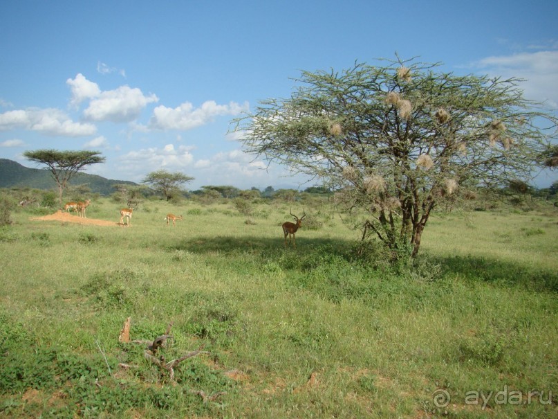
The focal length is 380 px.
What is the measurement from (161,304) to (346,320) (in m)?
2.98

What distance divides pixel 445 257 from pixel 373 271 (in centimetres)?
395

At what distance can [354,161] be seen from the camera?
8.48 m

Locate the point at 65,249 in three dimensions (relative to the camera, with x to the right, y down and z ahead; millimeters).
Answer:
(-6090, 1143, 10852)

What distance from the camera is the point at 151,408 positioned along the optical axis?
351 cm

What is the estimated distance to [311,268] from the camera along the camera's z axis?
8.66 meters

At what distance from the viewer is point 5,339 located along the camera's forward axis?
4438mm

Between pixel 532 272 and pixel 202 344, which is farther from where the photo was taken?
pixel 532 272

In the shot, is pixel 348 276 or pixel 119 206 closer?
pixel 348 276

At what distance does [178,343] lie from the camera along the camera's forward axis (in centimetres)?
460

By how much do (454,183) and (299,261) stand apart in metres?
3.85

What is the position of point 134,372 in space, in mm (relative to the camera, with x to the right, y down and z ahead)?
(-1553, 1746, 4090)

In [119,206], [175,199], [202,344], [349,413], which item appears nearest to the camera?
[349,413]

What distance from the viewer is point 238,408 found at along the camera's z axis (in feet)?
11.8

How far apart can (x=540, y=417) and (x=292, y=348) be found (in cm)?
258

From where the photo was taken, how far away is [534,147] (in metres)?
8.36

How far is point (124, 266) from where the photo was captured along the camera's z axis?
8.81 metres

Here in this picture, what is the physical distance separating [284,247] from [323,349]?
7470 mm

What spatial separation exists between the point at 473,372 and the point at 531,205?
693cm

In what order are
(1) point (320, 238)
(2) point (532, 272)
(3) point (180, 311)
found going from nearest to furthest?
(3) point (180, 311) → (2) point (532, 272) → (1) point (320, 238)

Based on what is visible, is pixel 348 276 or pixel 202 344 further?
pixel 348 276

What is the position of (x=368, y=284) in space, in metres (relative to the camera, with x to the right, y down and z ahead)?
(1.67, 1.41, 7.12)

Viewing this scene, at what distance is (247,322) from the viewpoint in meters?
5.52
